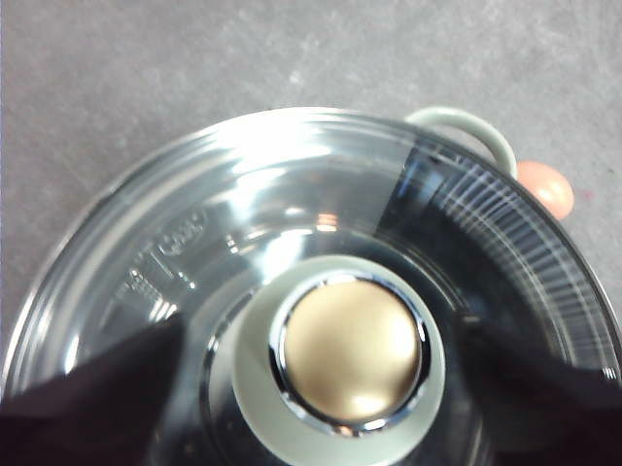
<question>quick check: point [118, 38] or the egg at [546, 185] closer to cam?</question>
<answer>The egg at [546, 185], I think.</answer>
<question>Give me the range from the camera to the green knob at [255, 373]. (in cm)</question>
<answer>14.2 cm from the camera.</answer>
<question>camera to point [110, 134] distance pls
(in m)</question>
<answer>Estimated at 0.360 m.</answer>
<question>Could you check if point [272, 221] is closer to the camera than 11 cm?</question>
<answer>No.</answer>
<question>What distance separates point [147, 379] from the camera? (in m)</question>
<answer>0.107 m or so.</answer>
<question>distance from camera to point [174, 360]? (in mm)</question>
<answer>Around 123 mm.</answer>
